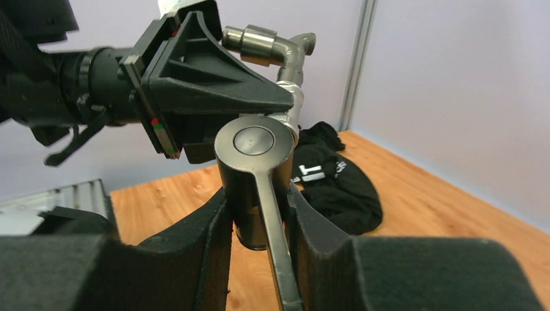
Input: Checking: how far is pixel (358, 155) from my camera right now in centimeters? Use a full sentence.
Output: Relative to the camera, pixel (358, 155) sits at a depth of 77.4 centimetres.
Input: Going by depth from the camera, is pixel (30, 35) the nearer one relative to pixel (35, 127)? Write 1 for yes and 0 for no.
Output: 1
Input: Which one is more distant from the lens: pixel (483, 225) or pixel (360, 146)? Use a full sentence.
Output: As for pixel (483, 225) and pixel (360, 146), the farther away is pixel (360, 146).
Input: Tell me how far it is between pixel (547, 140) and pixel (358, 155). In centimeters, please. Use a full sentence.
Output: In the real scene, pixel (547, 140) and pixel (358, 155) are separated by 37.8 centimetres, point to point.
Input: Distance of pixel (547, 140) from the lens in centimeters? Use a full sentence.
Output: The camera sees pixel (547, 140) at a depth of 52.7 centimetres.
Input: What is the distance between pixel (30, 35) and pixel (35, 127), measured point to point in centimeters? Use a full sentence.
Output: Measured in 3D, the distance from pixel (30, 35) to pixel (35, 127) is 7.3 centimetres.
